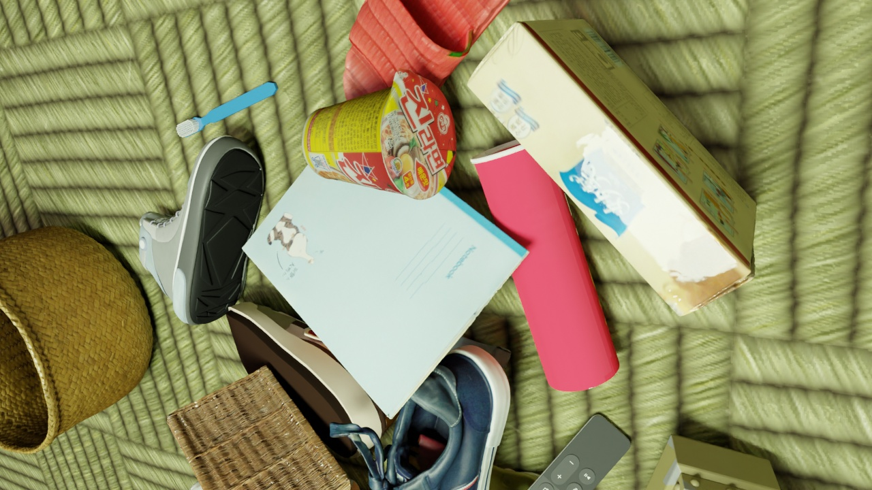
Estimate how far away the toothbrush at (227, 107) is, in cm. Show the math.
Edges: (177, 133), (276, 84)
Physical size parallel to the image plane ≈ 12.6 cm
Apparent size = √((276 − 177)² + (133 − 84)²) = 110 px
Focal length ≈ 630 px
Distance from the camera = focal length × physical size ÷ apparent size = 630 × 12.6 ÷ 110 = 72.2 cm
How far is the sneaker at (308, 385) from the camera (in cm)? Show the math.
Edges: (239, 302), (383, 433)
Physical size parallel to the image plane ≈ 22.8 cm
Apparent size = √((383 − 239)² + (433 − 302)²) = 195 px
Distance from the camera = focal length × physical size ÷ apparent size = 630 × 22.8 ÷ 195 = 73.7 cm
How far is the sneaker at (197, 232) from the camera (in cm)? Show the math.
Edges: (211, 140), (210, 322)
Physical size parallel to the image plane ≈ 22.1 cm
Apparent size = √((211 − 210)² + (322 − 140)²) = 182 px
Distance from the camera = focal length × physical size ÷ apparent size = 630 × 22.1 ÷ 182 = 76.5 cm
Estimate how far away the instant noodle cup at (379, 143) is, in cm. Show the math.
Edges: (303, 134), (456, 134)
Physical size parallel to the image plane ≈ 13.5 cm
Apparent size = 456 − 303 = 153 px
Distance from the camera = focal length × physical size ÷ apparent size = 630 × 13.5 ÷ 153 = 55.6 cm
